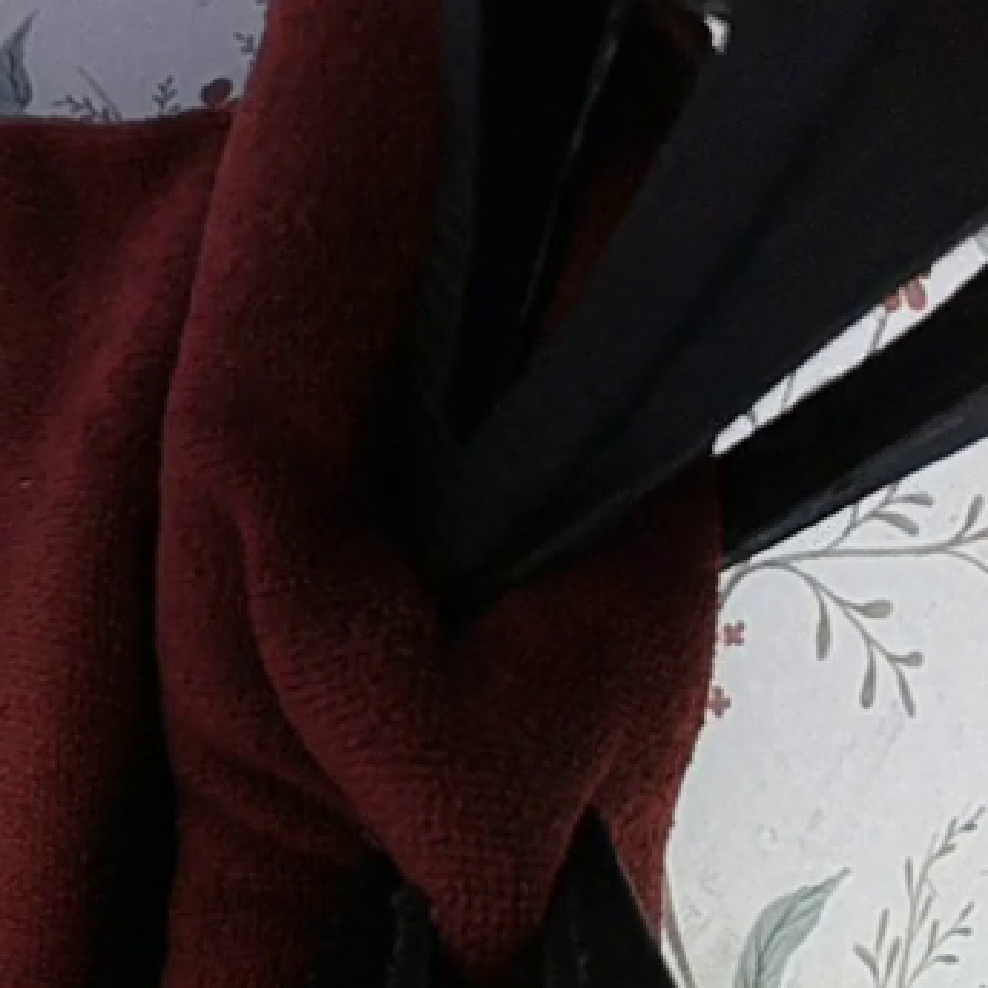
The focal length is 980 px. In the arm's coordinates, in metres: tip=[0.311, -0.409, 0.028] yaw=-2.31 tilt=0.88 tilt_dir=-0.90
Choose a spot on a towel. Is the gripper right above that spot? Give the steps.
Towel: at (96, 673)
Spot straight below the gripper: (489, 846)
Error right in the image ≈ -0.043 m
Error up in the image ≈ 0.018 m
Image right, in the arm's axes = (cos(yaw), sin(yaw)) = (cos(-2.31), sin(-2.31)) = (-0.674, -0.739)
Image up, in the arm's axes = (-sin(yaw), cos(yaw)) = (0.739, -0.674)
Move = error right · image right + error up · image up = -0.043 · (-0.674, -0.739) + 0.018 · (0.739, -0.674) = (0.042, 0.020) m
Target = tip + move = (0.311, -0.409) + (0.042, 0.020) = (0.353, -0.389) m
Length of the move = √(0.042² + 0.020²) = 0.047 m
Lined up (within 0.02 m)? 0.047 ≥ 0.02, so no
